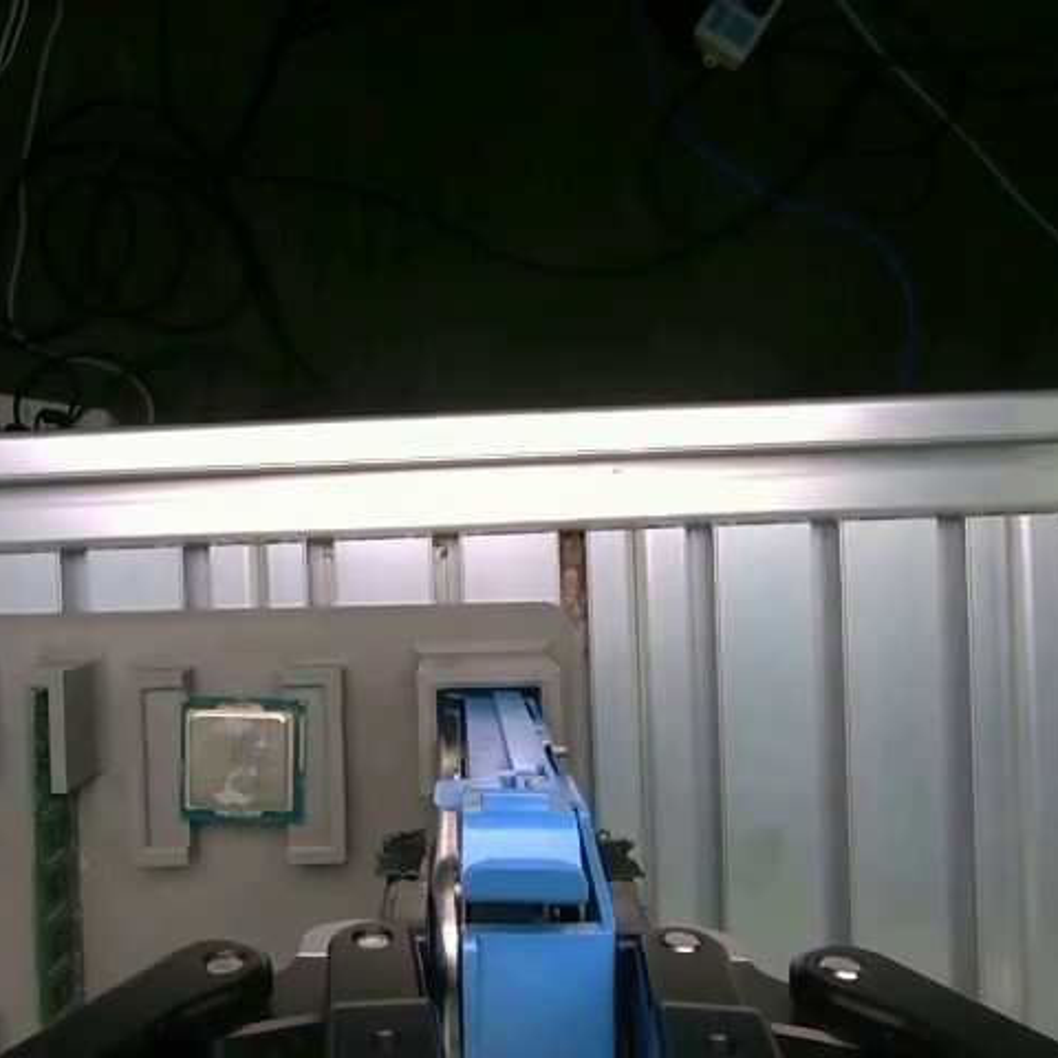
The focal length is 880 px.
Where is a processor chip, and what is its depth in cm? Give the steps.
Location: (243, 770)
Edge pixels: (243, 699), (243, 821)
Size in pixels = 821 - 699 = 122 px
True size ≈ 3.6 cm
Depth = focal length * true size / size in pixels = 880 * 3.6 / 122 = 26.0 cm
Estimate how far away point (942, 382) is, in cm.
110.5
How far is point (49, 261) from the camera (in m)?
1.117
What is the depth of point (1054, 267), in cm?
110.1
